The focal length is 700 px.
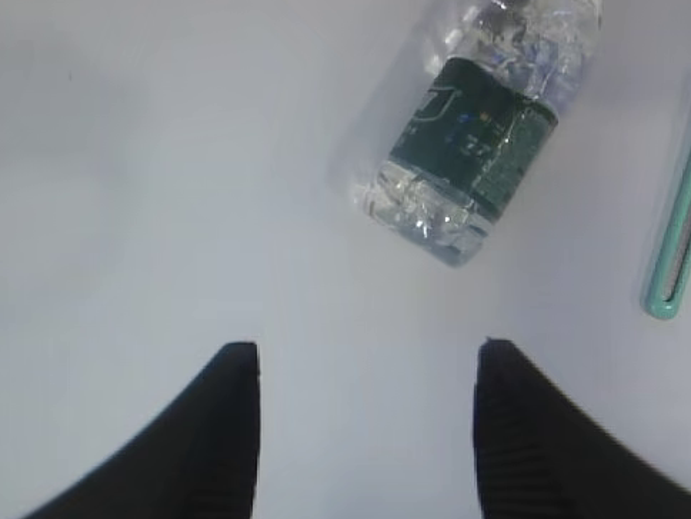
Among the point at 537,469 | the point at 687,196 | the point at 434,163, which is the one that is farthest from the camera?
the point at 687,196

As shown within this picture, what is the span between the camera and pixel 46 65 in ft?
1.18

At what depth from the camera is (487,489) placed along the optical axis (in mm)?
114

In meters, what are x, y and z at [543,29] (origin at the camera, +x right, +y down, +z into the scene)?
(0.087, -0.102, 0.304)

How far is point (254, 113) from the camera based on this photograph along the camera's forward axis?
1.180 ft

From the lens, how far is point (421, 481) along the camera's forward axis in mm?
371

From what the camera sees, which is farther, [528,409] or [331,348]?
[331,348]

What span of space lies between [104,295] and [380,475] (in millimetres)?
169

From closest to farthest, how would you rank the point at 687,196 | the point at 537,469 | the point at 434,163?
1. the point at 537,469
2. the point at 434,163
3. the point at 687,196

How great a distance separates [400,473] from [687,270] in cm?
17.9

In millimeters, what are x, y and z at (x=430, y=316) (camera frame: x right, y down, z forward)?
(44, 29, 365)

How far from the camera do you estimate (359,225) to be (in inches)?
14.27

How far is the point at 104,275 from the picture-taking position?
1.201 ft

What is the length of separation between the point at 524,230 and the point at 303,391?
5.55 inches

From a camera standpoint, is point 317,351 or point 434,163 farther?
point 317,351

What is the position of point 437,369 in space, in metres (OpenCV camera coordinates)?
(0.048, 0.056, 0.367)

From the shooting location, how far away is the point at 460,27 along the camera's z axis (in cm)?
35.5

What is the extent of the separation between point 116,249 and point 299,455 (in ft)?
0.46

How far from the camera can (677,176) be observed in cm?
35.9

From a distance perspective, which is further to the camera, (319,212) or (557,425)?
(319,212)

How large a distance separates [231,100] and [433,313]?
0.15 metres

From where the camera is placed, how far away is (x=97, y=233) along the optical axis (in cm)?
36.5

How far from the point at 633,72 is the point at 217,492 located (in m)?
0.34
